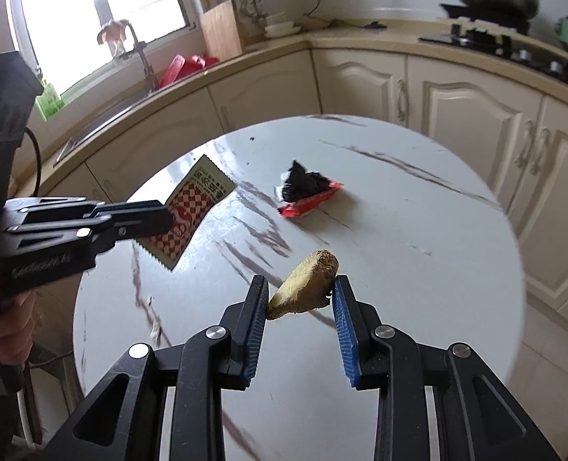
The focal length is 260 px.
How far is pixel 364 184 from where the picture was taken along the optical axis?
0.29 meters

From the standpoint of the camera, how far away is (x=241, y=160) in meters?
0.40

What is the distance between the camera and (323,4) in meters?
1.10

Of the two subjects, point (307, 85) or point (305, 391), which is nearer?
point (305, 391)

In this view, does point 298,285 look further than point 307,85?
No

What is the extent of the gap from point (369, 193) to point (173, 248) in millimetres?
211

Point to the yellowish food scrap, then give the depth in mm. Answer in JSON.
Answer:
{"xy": [306, 286], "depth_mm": 117}

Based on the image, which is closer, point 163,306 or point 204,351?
point 204,351

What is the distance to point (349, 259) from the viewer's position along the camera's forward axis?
230 millimetres

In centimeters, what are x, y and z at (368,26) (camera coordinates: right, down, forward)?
(38.5, -95.1, 88.7)

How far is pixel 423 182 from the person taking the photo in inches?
10.62

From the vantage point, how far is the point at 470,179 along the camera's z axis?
253 millimetres

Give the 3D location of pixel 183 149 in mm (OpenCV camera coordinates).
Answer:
(-336, -264, 790)

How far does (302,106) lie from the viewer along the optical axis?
37.76 inches

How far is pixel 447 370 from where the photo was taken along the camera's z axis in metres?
0.06

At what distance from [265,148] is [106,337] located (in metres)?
0.36

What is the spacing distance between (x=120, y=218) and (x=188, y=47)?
124.1 centimetres

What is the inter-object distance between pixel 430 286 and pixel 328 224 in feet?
0.40
